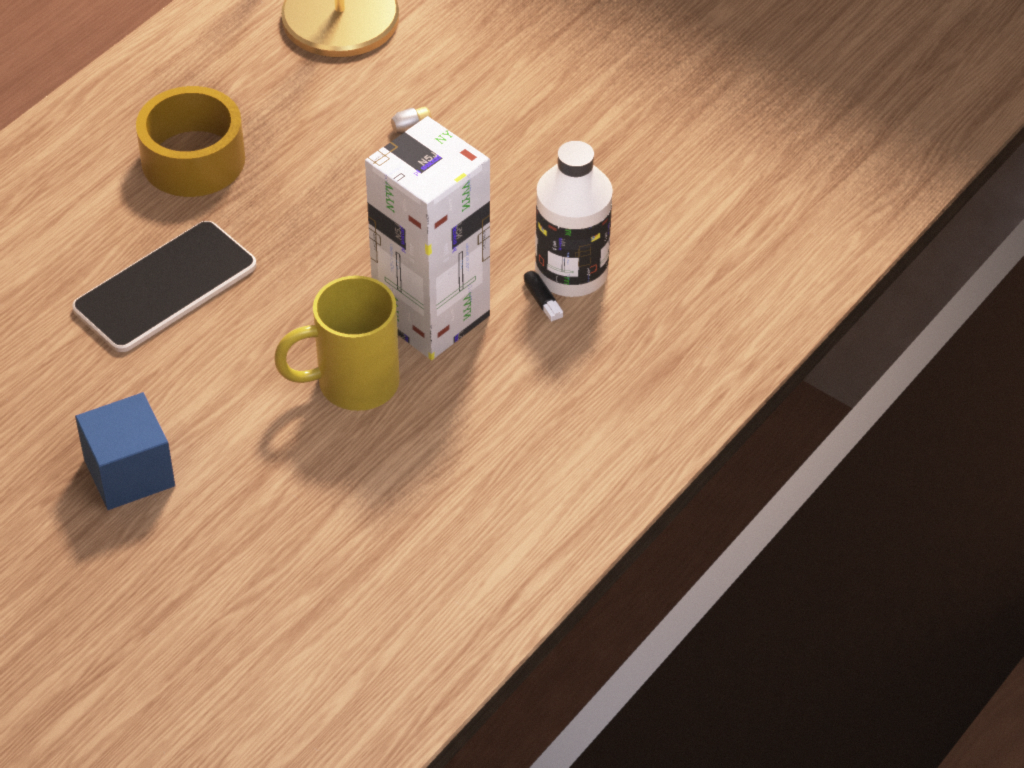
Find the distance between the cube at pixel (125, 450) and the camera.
around 6.3 feet

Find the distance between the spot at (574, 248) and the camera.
around 6.8 feet

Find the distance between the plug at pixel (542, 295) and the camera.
around 6.9 feet

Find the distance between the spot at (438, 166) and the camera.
around 6.4 feet

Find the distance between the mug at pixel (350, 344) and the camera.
around 6.4 feet

